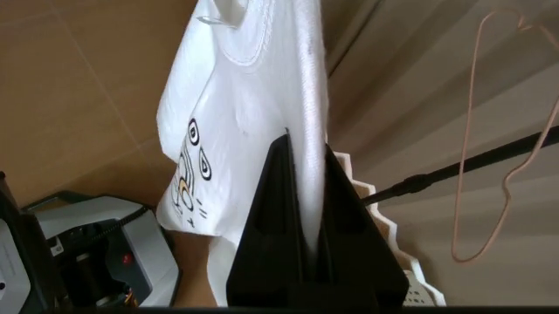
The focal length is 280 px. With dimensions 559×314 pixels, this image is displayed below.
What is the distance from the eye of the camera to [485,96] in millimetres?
727

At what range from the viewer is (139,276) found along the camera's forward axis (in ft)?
2.822

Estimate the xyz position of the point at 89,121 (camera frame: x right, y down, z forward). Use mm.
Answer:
(-782, -152, 1143)

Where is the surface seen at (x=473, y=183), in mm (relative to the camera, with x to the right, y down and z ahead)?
(659, 85, 943)

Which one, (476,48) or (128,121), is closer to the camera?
(476,48)

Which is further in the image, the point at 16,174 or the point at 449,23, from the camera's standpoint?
the point at 16,174

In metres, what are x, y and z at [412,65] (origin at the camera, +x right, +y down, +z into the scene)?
(0.401, -0.278, 0.838)

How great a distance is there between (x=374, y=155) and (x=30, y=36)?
1583 millimetres

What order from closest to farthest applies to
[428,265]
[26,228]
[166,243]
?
[26,228] → [166,243] → [428,265]

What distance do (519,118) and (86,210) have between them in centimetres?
124.4

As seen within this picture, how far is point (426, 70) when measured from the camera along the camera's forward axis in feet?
2.659

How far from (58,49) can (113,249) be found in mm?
937

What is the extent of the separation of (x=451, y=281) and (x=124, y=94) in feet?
5.315

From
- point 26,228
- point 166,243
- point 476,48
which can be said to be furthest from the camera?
point 166,243

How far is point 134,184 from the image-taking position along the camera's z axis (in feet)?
3.682

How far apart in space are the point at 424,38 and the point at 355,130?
1.796 ft

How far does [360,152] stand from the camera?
1333 millimetres

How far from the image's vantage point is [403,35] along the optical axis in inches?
31.38

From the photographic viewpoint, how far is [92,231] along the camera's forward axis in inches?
33.57

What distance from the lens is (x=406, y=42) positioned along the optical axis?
2.629 ft

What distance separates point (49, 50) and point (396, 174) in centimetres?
159.7

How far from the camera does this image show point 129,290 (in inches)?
33.67

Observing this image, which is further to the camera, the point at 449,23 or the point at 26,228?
the point at 449,23
